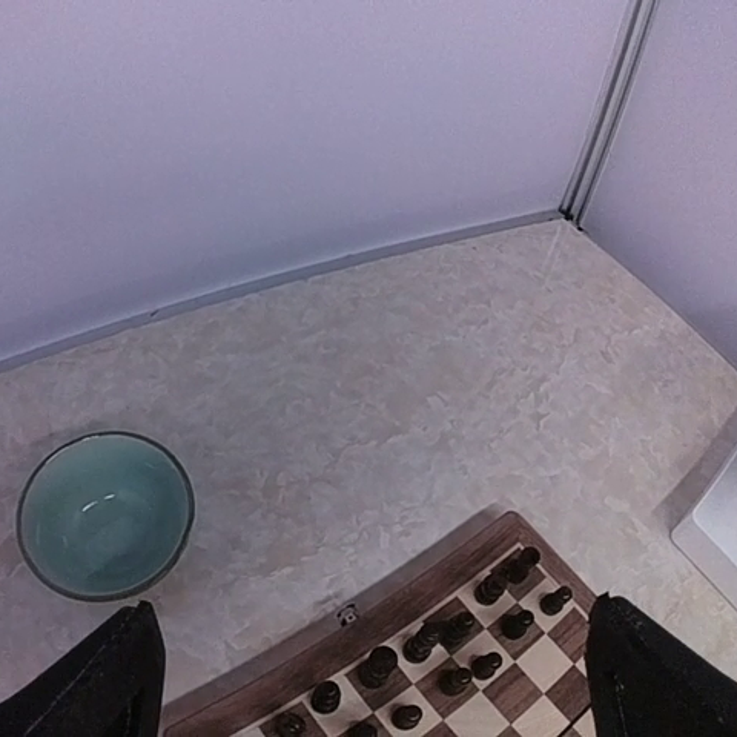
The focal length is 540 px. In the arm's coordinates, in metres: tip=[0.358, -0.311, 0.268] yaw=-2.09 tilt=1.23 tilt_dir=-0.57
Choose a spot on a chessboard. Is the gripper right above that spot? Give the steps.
Chessboard: at (447, 659)
Where the gripper would land: below the image
Offset right in the image: about 0.080 m
Offset up in the image: about 0.053 m
Image right, in the arm's axes = (cos(yaw), sin(yaw)) = (cos(-2.09), sin(-2.09)) = (-0.496, -0.868)
Image up, in the arm's axes = (-sin(yaw), cos(yaw)) = (0.868, -0.496)
Move = offset right * image right + offset up * image up = 0.080 * (-0.496, -0.868) + 0.053 * (0.868, -0.496) = (0.006, -0.096) m
Target = tip + move = (0.358, -0.311) + (0.006, -0.096) = (0.364, -0.407) m
Length of the move = sqrt(0.006^2 + (-0.096)^2) = 0.096 m
Lined up (within 0.02 m)? 0.096 >= 0.02, so no
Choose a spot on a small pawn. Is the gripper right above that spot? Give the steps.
Small pawn: at (553, 602)
Where the gripper would land: below the image
Offset right in the image: about 0.154 m
Offset up in the image: about 0.085 m
Image right, in the arm's axes = (cos(yaw), sin(yaw)) = (cos(-2.09), sin(-2.09)) = (-0.496, -0.868)
Image up, in the arm's axes = (-sin(yaw), cos(yaw)) = (0.868, -0.496)
Move = offset right * image right + offset up * image up = 0.154 * (-0.496, -0.868) + 0.085 * (0.868, -0.496) = (-0.003, -0.176) m
Target = tip + move = (0.358, -0.311) + (-0.003, -0.176) = (0.355, -0.487) m
Length of the move = sqrt((-0.003)^2 + (-0.176)^2) = 0.176 m
Lined up (within 0.02 m)? 0.176 >= 0.02, so no
